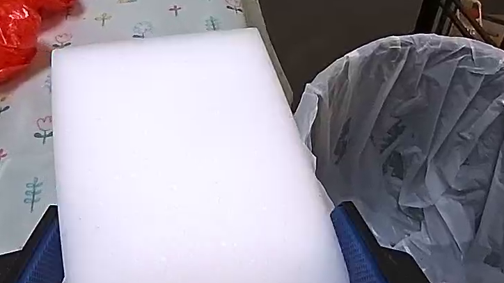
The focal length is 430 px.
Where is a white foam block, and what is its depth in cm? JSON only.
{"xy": [205, 259], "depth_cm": 9.8}
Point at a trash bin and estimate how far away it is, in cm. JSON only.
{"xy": [463, 161], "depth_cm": 37.5}
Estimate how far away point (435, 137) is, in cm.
38.1
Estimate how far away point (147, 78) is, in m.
0.13
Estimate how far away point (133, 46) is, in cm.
13.3
